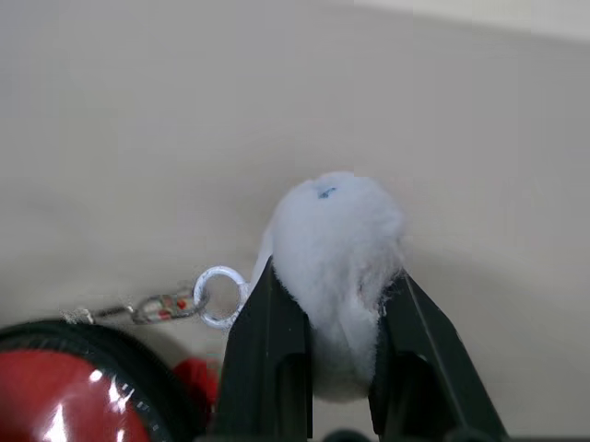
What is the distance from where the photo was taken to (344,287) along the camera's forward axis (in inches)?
2.54

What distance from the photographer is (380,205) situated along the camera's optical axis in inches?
2.87

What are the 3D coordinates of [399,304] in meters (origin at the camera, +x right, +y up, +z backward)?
(0.021, -0.016, -0.067)

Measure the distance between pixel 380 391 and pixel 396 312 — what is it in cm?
1.4

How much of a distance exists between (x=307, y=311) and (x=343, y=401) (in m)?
0.02

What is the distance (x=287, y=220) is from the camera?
7.4cm

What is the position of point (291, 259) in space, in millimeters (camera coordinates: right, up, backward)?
(1, -8, -69)

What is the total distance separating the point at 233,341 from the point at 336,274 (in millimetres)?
21

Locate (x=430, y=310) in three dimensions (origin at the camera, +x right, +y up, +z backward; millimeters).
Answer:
(26, -17, -66)

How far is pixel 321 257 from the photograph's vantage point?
0.214ft

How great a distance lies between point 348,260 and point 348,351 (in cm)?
1.6

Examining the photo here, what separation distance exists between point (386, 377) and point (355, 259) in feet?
0.07

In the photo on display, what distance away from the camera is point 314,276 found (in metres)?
0.07

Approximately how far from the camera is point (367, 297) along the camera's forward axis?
0.219 feet

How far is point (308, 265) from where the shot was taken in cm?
6.6

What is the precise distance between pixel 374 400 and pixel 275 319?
0.02 m

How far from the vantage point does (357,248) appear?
0.07 m

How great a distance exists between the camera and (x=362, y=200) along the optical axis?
72 millimetres
